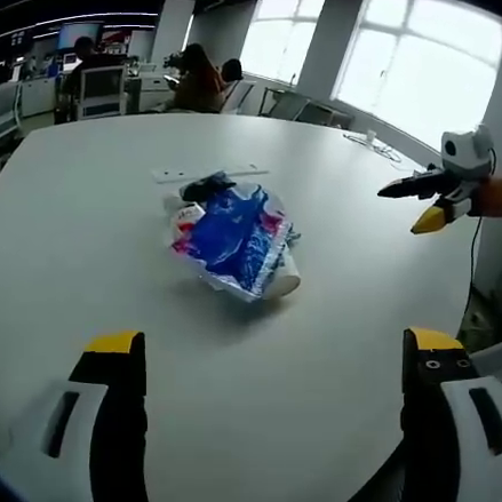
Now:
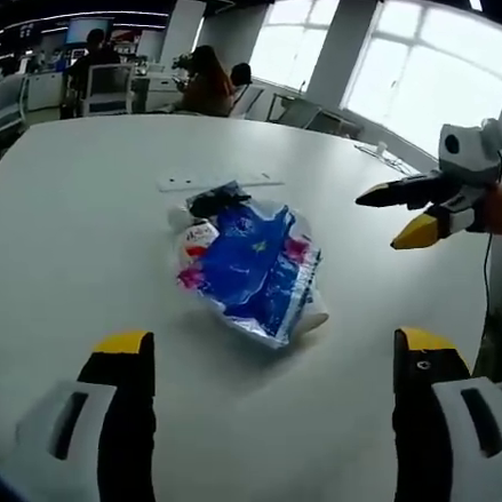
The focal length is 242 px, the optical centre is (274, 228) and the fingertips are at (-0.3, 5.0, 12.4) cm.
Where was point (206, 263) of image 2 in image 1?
[194, 234]
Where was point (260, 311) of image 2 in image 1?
[236, 270]
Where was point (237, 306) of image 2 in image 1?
[216, 263]
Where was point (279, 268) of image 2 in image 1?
[254, 236]
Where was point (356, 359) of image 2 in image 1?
[330, 321]
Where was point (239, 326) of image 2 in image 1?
[218, 280]
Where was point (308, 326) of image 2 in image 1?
[282, 289]
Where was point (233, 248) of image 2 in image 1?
[218, 223]
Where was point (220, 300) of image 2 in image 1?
[202, 259]
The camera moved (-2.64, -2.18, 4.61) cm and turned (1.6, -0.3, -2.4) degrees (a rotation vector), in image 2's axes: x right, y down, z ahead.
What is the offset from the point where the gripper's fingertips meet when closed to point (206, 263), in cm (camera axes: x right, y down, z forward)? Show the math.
Same point in image 1: (194, 234)
Lens distortion: small
Corrected for the turn = (194, 234) rotated by (-1.6, 0.3, 2.4) degrees = (195, 237)
Parallax in y = 237 − 263 = -26 px
Pixels from centre = 237 − 228 = 9 px
Depth = (focal length × move down − pixels from centre × move ahead) / parallax = (242 × (-2.18) − 9 × 4.61) / (-26) = (-527.56 − 41.49) / (-26) = -569.05 / (-26) = 21.9 cm
Right of the camera ≈ -6.4 cm
Down from the camera ≈ 3.3 cm
From the fingertips = (right, down, depth) − fingertips = (-6.4, 3.3, 21.9) − (-0.3, 5.0, 12.4) = (-6.1, -1.7, 9.5) cm
Is that point where the fingertips would close? no
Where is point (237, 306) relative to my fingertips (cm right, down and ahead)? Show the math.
Same point in image 1: (216, 263)
Lens distortion: small
Corrected for the turn = (216, 263) rotated by (-1.6, 0.3, 2.4) degrees = (216, 267)
Parallax in y = 267 − 306 = -39 px
Pixels from centre = 267 − 228 = 39 px
Depth = (focal length × move down − pixels from centre × move ahead) / parallax = (242 × (-2.18) − 39 × 4.61) / (-39) = (-527.56 − 179.79) / (-39) = -707.35 / (-39) = 18.1 cm
Right of the camera ≈ -2.9 cm
Down from the camera ≈ 6.1 cm
From the fingertips = (right, down, depth) − fingertips = (-2.9, 6.1, 18.1) − (-0.3, 5.0, 12.4) = (-2.6, 1.1, 5.7) cm
Is that point where the fingertips would close? no
